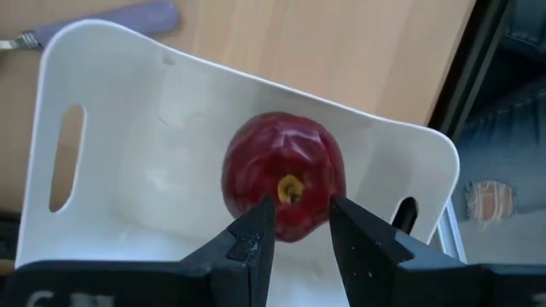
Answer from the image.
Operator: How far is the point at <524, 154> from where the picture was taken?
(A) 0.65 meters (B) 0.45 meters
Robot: (B) 0.45 meters
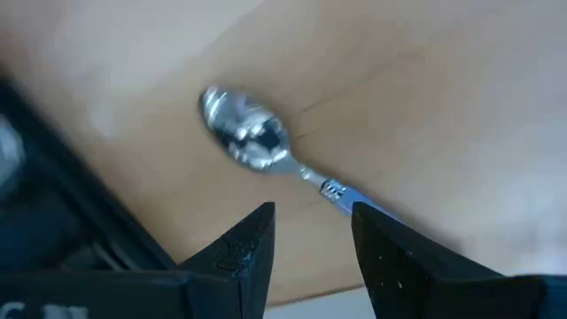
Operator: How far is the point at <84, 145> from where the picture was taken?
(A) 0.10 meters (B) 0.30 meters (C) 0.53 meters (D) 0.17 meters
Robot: (D) 0.17 meters
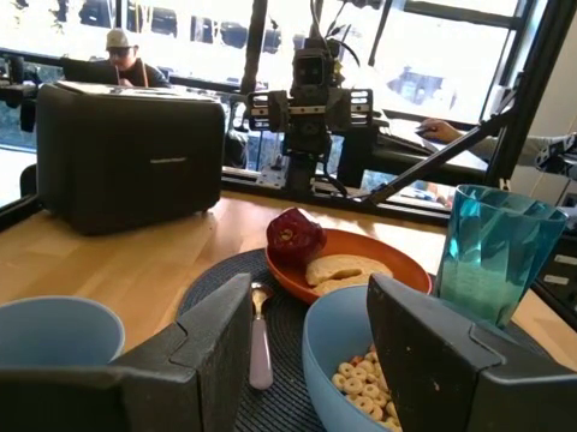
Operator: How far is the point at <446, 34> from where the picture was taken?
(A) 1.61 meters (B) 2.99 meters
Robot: (B) 2.99 meters
